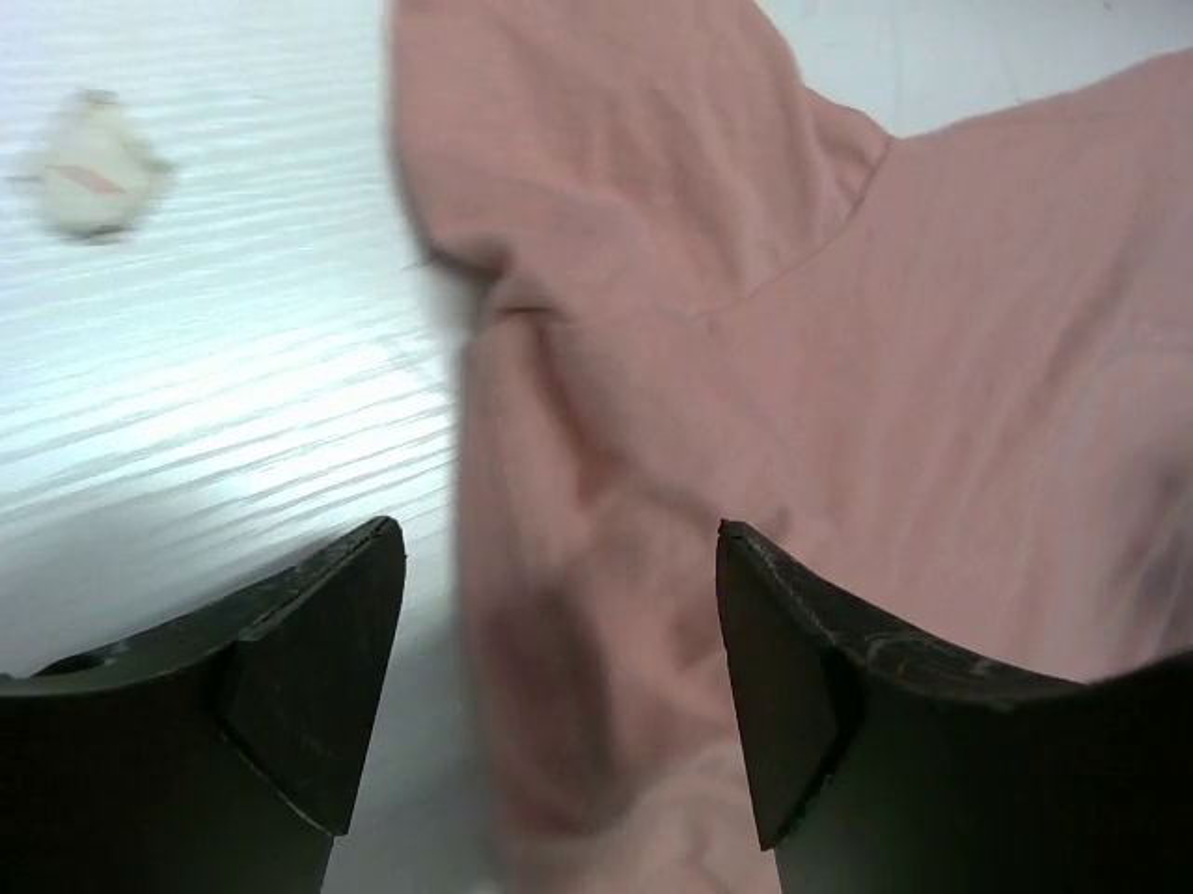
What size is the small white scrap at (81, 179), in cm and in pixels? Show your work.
Real size ≈ 2.7 cm
Opposite edges: (38, 215), (139, 132)
Apparent size = √((139 - 38)² + (215 - 132)²) = 131 px
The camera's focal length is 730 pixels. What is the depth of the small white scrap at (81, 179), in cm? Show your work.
Distance from the camera = focal length · real size / apparent size = 730 · 2.7 / 131 = 15.0 cm
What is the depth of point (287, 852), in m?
0.093
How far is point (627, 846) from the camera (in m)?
0.177
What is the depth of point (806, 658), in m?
0.087
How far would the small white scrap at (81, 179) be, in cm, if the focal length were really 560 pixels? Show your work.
Distance from the camera = focal length · real size / apparent size = 560 · 2.7 / 131 = 11.5 cm
